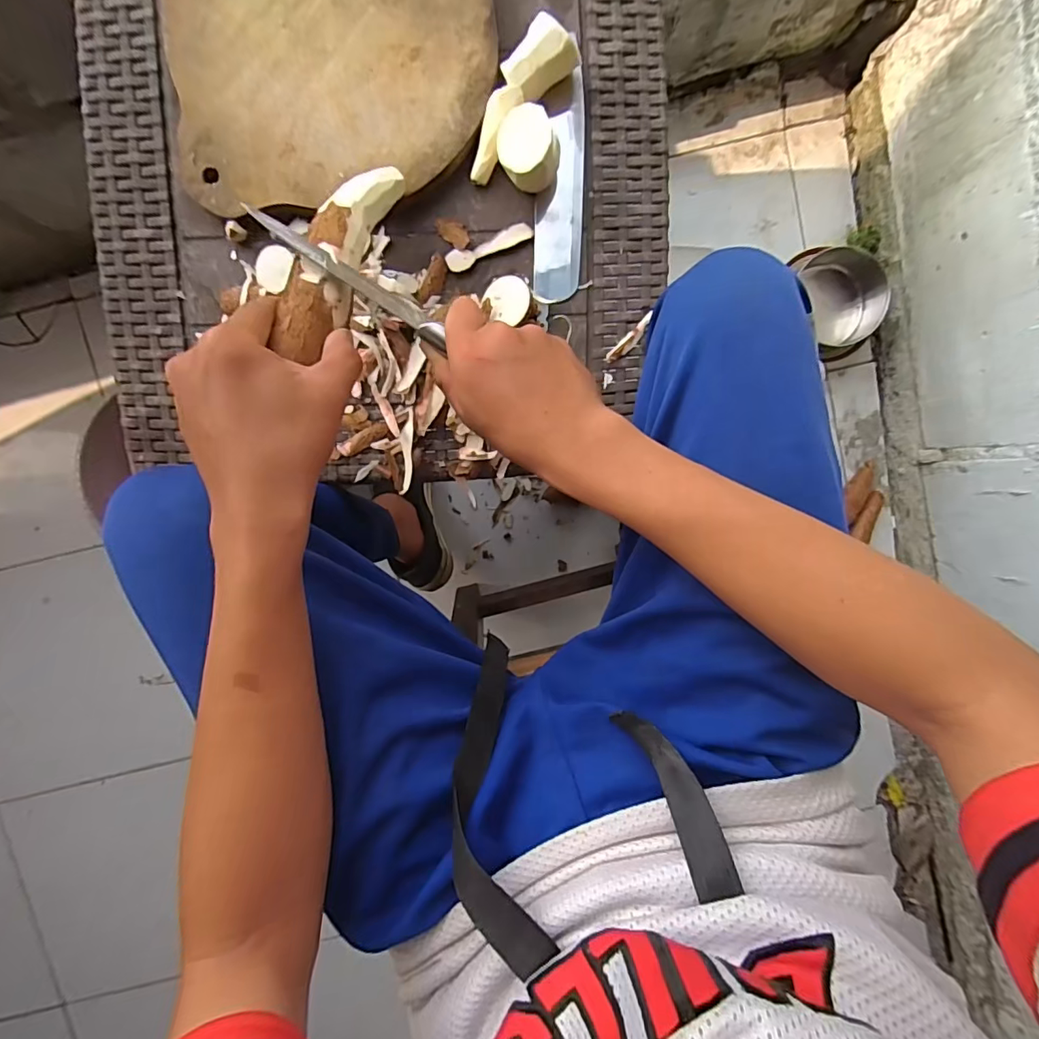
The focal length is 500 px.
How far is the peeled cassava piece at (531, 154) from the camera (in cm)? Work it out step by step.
Edge pixels: (527, 102), (527, 194)
True size ≈ 6.8 cm
Size in the image = 194 - 102 = 92 px
Depth = focal length * true size / size in the image = 500 * 6.8 / 92 = 37.0 cm
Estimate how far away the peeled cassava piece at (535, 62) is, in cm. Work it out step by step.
Edge pixels: (561, 24), (507, 85)
True size ≈ 5.9 cm
Size in the image = sqrt((561 - 507)^2 + (85 - 24)^2) = 81 px
Depth = focal length * true size / size in the image = 500 * 5.9 / 81 = 36.4 cm
